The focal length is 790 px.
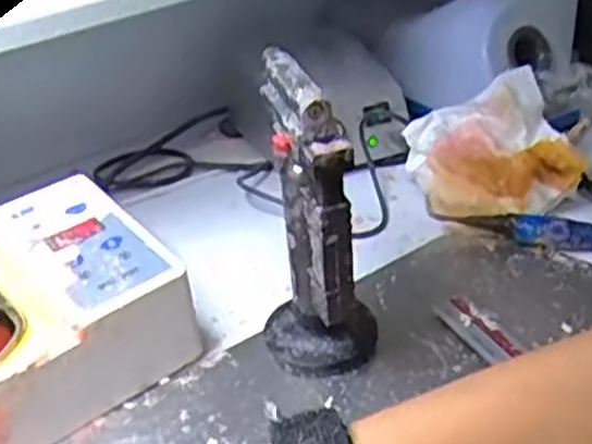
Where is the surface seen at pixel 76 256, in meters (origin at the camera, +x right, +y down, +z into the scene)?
(-0.111, 0.017, 0.403)

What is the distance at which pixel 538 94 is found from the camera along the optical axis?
547 millimetres

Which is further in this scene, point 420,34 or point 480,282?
point 420,34

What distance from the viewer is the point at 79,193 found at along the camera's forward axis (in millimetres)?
443

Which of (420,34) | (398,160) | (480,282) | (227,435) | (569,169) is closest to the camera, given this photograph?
(227,435)

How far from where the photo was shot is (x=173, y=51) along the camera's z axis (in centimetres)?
62.6

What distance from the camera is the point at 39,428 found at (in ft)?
1.208

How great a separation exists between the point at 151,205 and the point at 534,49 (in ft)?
1.020

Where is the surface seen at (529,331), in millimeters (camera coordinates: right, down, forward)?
(125, 58, 420)

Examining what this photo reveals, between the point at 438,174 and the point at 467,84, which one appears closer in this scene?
the point at 438,174

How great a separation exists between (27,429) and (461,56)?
41.1 centimetres

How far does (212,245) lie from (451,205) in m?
0.157

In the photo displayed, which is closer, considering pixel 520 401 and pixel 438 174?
pixel 520 401

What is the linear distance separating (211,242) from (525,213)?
0.667 ft

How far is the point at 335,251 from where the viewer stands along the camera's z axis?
0.363m

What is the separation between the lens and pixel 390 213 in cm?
53.8

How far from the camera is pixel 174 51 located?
0.627 m

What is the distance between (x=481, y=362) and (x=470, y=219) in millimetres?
127

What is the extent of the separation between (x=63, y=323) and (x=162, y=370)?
64 millimetres

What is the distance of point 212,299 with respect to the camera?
18.39 inches

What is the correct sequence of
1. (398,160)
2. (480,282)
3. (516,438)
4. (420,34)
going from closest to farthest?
(516,438)
(480,282)
(398,160)
(420,34)

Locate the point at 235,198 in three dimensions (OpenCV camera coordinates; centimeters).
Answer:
(-4.2, -1.6, 55.3)

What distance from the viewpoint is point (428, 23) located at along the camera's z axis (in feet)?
2.108
